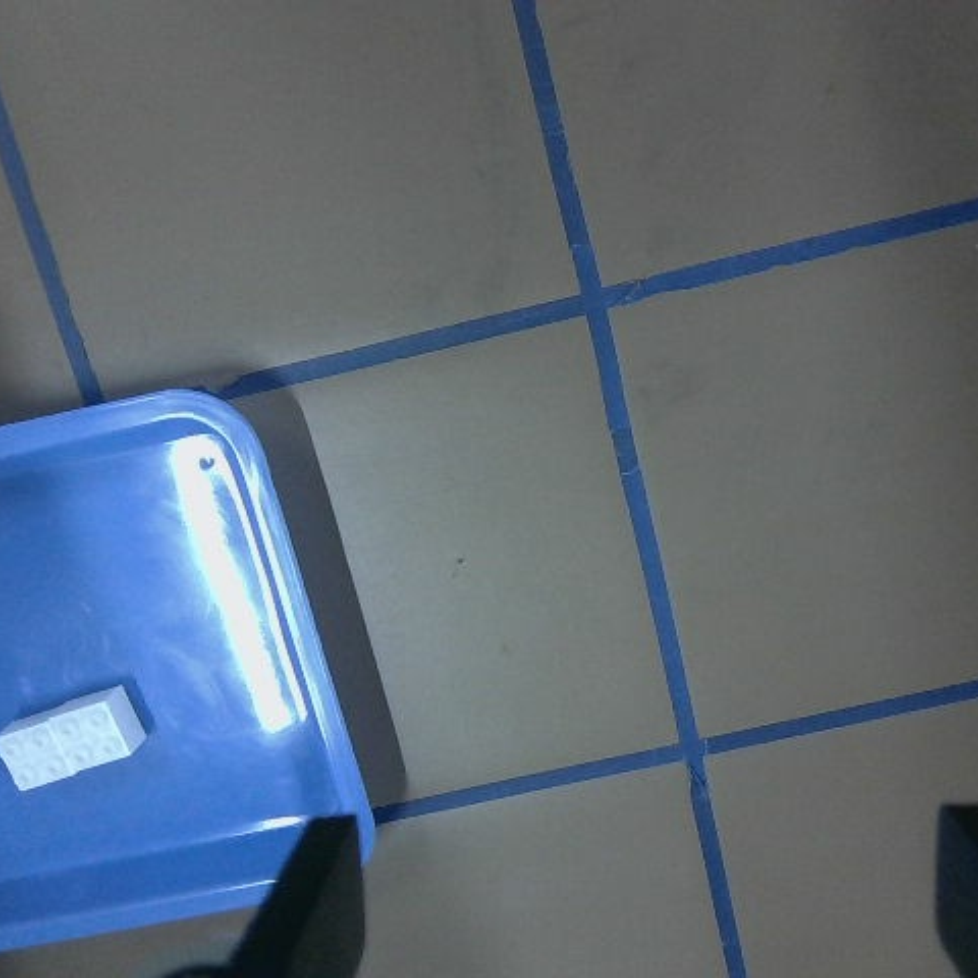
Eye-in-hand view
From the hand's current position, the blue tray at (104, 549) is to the left.
